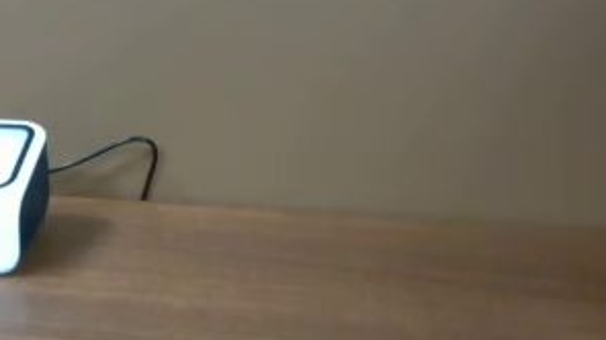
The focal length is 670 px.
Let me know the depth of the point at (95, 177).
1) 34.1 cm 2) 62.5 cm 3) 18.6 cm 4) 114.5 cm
2) 62.5 cm
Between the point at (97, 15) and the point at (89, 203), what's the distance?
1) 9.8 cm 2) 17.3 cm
2) 17.3 cm
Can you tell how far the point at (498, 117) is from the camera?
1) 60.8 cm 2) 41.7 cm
1) 60.8 cm
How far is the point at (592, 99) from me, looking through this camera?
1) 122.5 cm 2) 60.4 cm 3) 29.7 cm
2) 60.4 cm
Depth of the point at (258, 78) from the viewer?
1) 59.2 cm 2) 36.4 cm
1) 59.2 cm
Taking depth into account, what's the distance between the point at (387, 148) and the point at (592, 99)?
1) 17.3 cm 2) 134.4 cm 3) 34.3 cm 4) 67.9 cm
1) 17.3 cm
